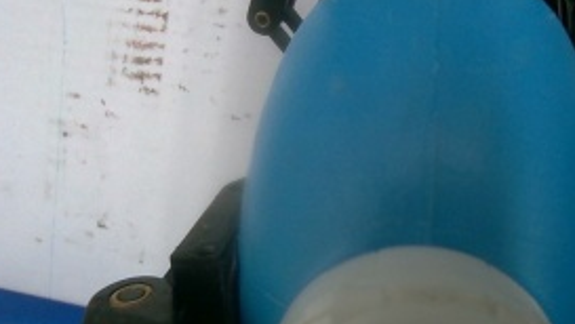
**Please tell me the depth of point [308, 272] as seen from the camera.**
about 7.0 centimeters

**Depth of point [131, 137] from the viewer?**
about 36.9 centimeters

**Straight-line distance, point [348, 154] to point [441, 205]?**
about 1.6 centimeters

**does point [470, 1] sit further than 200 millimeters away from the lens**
no

